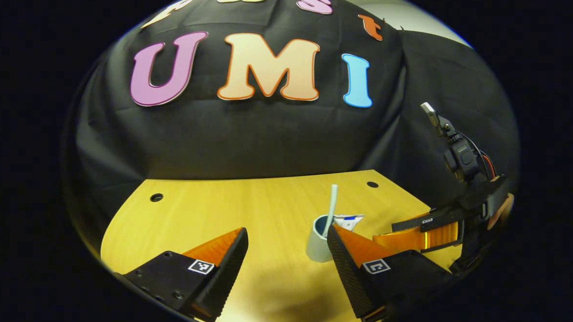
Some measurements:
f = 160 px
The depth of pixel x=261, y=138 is 61 centimetres.
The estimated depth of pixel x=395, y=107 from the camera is 64 centimetres.
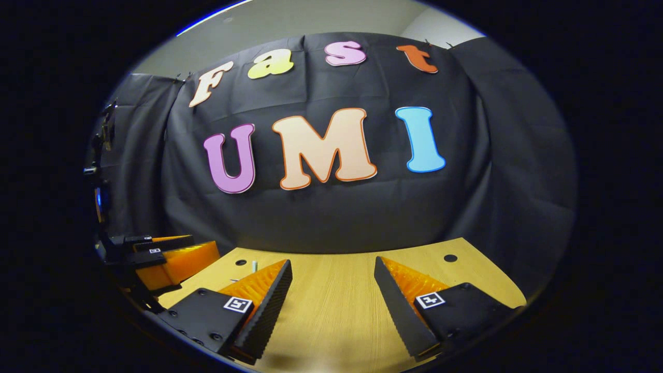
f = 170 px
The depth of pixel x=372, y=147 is 58 centimetres.
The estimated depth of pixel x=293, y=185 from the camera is 62 centimetres.
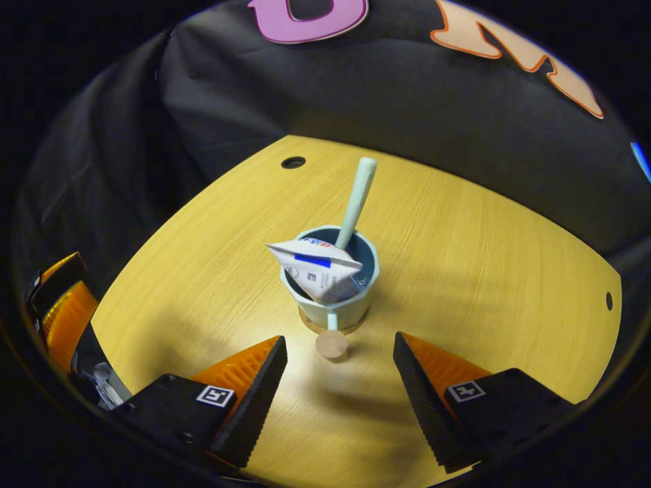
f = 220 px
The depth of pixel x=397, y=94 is 30 centimetres.
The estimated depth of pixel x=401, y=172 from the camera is 41 centimetres.
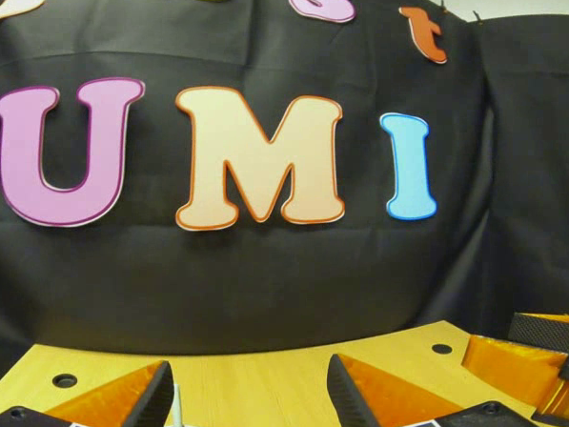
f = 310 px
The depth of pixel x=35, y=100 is 43 centimetres.
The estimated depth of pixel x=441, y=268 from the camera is 82 centimetres.
